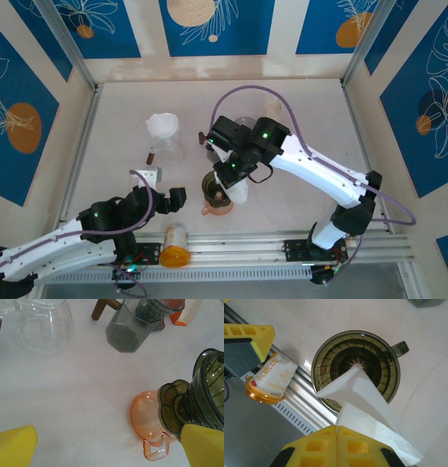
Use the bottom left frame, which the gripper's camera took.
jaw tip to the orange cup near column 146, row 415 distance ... 17.5 centimeters.
